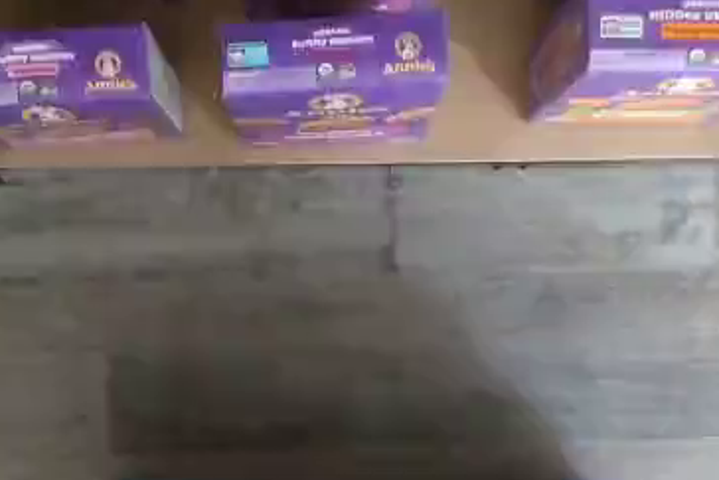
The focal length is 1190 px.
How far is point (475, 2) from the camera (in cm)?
91.9
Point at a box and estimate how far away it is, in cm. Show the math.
Location: (358, 76)
Opposite edges: (223, 80), (446, 74)
Apparent size = sqrt((446 - 223)^2 + (80 - 74)^2) = 223 px
True size ≈ 13.5 cm
Depth = focal length * true size / apparent size = 1190 * 13.5 / 223 = 72.0 cm
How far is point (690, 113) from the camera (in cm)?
86.9
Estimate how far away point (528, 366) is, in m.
0.99
